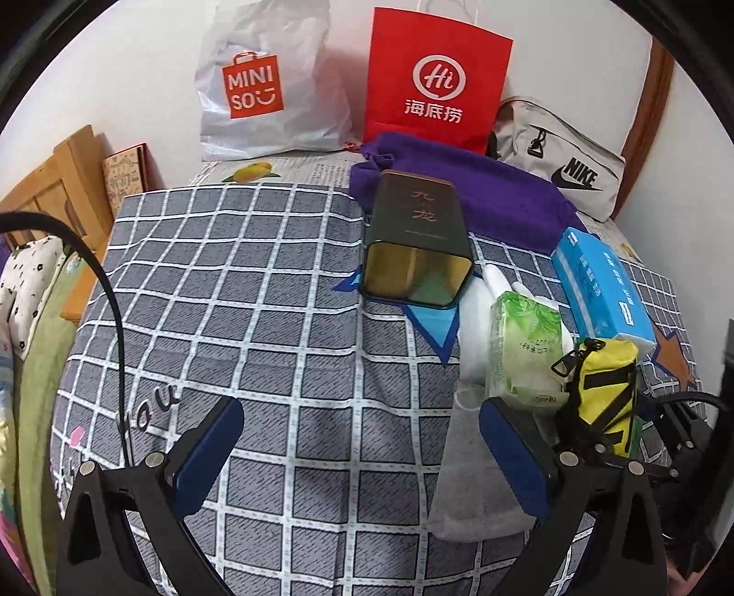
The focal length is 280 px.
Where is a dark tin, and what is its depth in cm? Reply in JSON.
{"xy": [418, 243], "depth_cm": 18.6}
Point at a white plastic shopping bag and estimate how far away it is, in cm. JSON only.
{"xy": [271, 87], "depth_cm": 26.8}
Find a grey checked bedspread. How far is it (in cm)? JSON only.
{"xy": [275, 321], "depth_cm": 21.0}
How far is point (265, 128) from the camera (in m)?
0.324
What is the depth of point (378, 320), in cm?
22.1
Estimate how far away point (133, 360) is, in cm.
16.9
